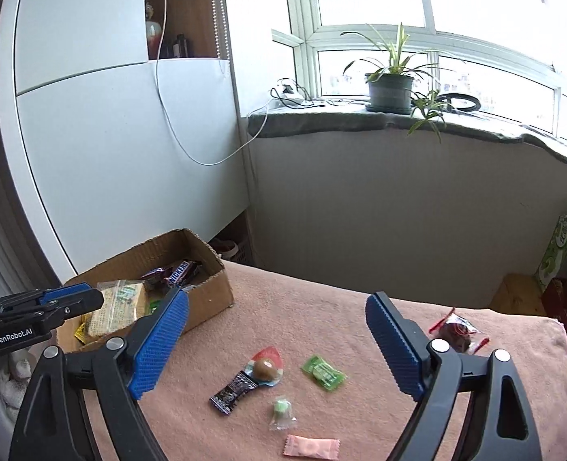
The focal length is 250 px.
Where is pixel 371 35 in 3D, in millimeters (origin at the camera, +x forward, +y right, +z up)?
(975, 482, 1037)

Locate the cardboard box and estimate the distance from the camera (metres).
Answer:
(208, 293), 0.296 metres

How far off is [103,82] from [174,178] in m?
0.30

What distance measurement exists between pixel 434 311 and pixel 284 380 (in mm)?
214

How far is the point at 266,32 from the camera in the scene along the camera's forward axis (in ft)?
2.48

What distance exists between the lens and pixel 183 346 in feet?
0.91

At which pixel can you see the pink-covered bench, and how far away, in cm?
(314, 317), 30.9 cm

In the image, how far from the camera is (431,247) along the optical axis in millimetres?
679

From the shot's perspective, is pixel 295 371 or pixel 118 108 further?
pixel 118 108

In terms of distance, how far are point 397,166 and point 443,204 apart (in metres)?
0.18

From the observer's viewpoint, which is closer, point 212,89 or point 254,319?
point 254,319

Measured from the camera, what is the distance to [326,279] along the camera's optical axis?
3.013 feet

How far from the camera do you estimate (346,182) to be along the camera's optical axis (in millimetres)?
702

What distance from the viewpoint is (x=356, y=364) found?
0.24 m

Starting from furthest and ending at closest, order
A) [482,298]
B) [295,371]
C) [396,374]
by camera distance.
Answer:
[482,298], [295,371], [396,374]

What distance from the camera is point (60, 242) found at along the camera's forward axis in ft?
1.03

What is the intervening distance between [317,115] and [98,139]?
55.1 cm

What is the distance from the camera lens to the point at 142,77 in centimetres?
40.2

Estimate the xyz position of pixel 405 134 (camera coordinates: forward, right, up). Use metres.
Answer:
(0.564, 0.320, 0.249)
